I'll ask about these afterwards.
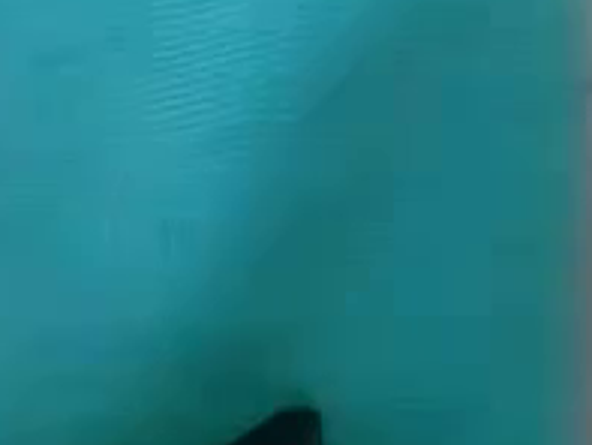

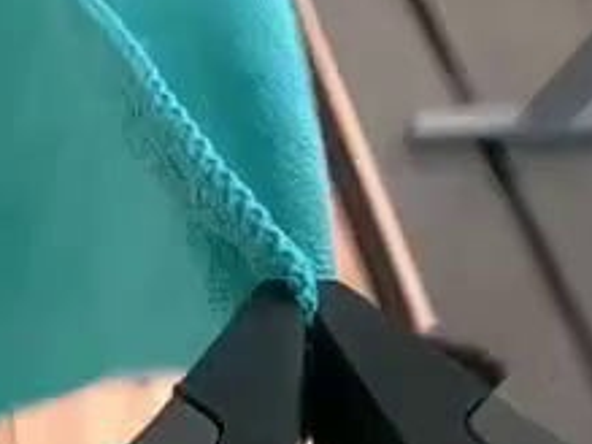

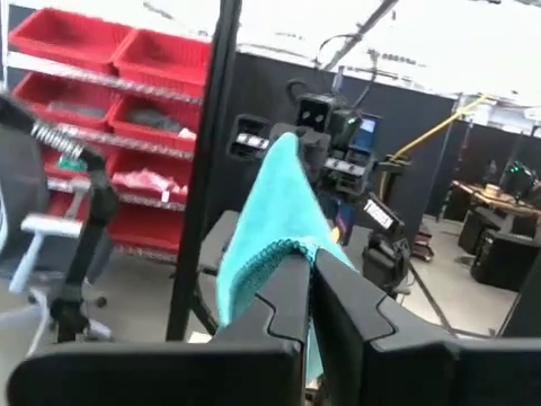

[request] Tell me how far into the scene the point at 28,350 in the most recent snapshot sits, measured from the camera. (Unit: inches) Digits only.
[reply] 80.2
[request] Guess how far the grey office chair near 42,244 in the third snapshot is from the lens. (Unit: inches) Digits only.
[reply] 71.1
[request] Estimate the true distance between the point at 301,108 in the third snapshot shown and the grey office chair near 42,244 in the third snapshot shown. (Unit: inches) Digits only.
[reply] 70.3
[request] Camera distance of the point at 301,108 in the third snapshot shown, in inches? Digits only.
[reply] 19.3
